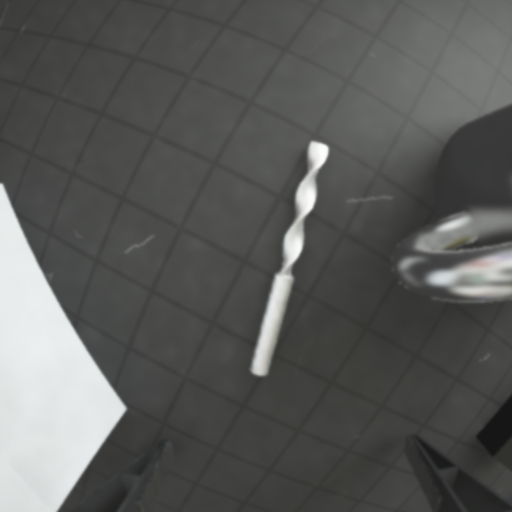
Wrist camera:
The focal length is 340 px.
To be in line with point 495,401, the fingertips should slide 100mm right.
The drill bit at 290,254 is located 80mm from the end effector's fingertips.
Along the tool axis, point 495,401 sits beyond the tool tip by 8mm.
